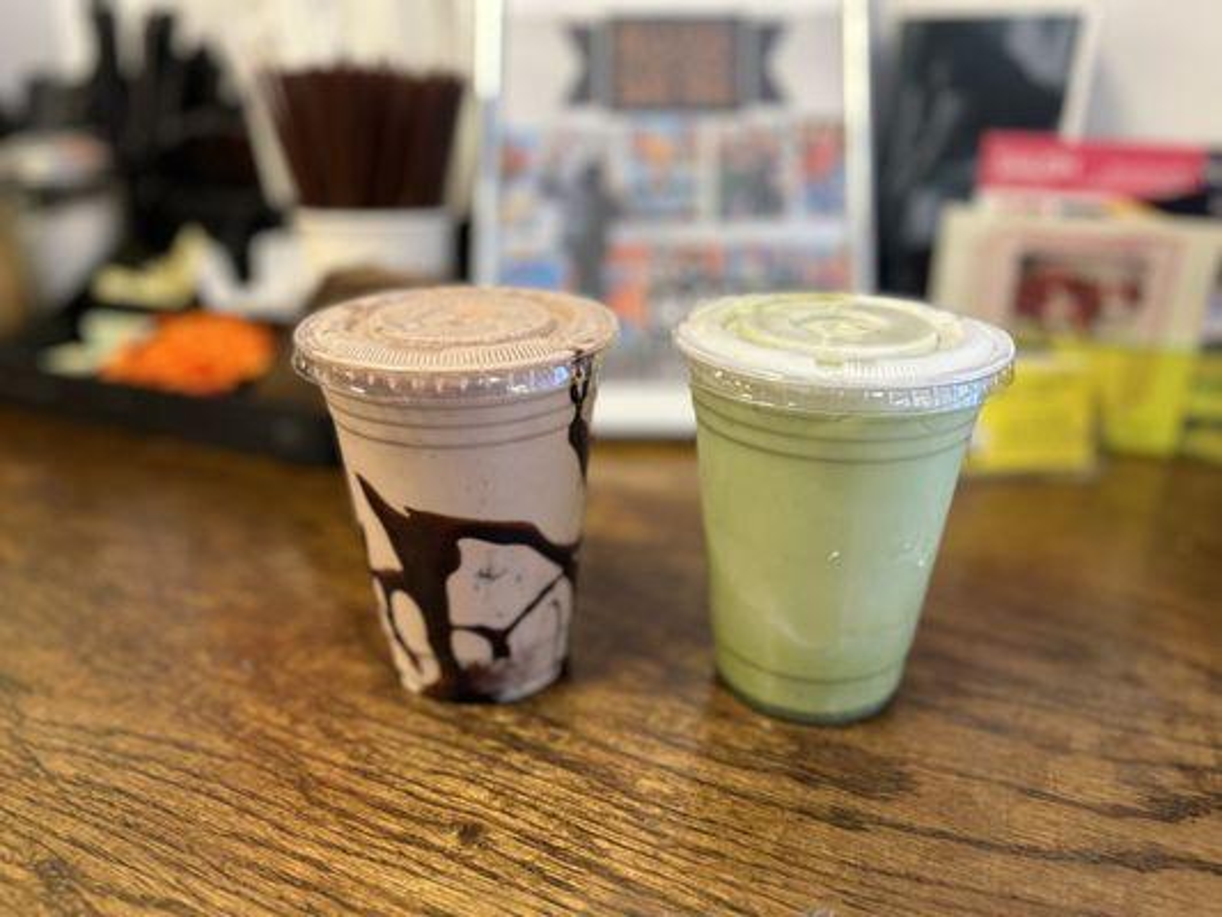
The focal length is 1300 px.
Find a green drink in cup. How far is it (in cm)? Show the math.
Pixel: (828, 482)
Edge pixels: (796, 716), (851, 299)
Span in pixels = √((851 - 796)² + (716 - 299)²) = 421 px
True span ≈ 12.9 cm
Depth = focal length × true span / span in pixels = 1300 × 12.9 / 421 = 39.8 cm
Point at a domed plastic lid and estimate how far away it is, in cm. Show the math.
Pixel: (842, 354)
Edge pixels: (675, 340), (1009, 363)
Span in pixels = √((1009 - 675)² + (363 - 340)²) = 335 px
True span ≈ 10.0 cm
Depth = focal length × true span / span in pixels = 1300 × 10.0 / 335 = 38.8 cm
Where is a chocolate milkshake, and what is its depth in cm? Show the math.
Pixel: (464, 471)
Edge pixels: (450, 287), (491, 700)
Span in pixels = √((491 - 450)² + (700 - 287)²) = 415 px
True span ≈ 13.0 cm
Depth = focal length × true span / span in pixels = 1300 × 13.0 / 415 = 40.7 cm
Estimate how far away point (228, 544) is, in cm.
53.2
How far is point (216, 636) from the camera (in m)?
0.47
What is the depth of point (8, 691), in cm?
43.0
